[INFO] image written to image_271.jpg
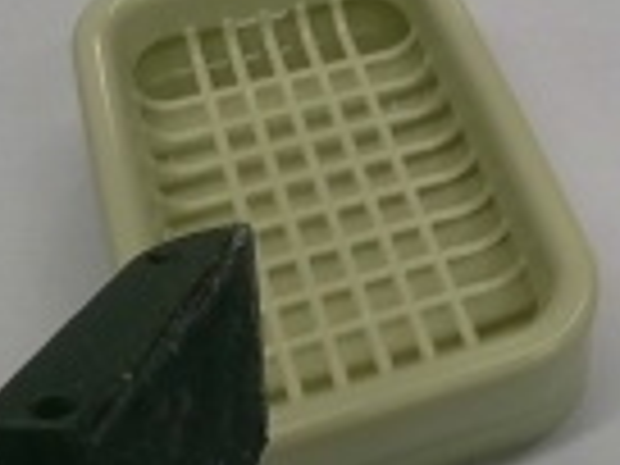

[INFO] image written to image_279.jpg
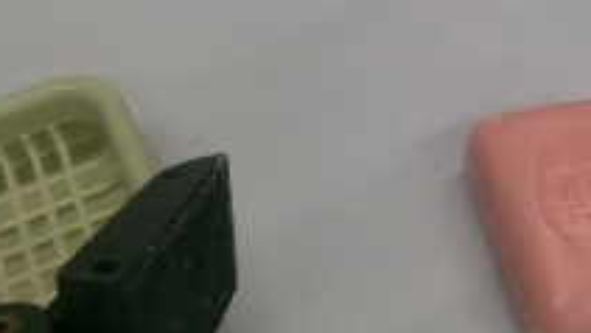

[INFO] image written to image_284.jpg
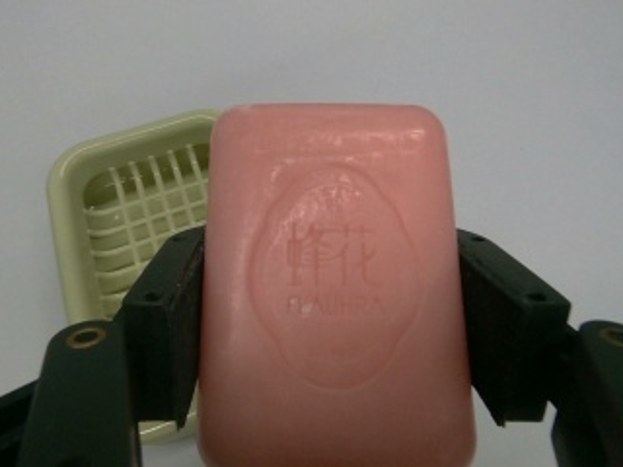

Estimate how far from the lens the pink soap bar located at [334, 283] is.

79 millimetres

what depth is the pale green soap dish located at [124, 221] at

175 millimetres

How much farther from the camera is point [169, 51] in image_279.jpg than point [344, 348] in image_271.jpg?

60 millimetres

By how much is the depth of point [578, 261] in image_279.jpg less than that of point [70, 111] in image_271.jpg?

96 millimetres

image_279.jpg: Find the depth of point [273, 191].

217 millimetres

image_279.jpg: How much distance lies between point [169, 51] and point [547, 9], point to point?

161 millimetres

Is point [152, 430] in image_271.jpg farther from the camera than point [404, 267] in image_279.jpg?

no

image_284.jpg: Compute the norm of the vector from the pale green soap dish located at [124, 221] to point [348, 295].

130 millimetres

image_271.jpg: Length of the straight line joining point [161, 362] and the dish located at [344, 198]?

135 millimetres

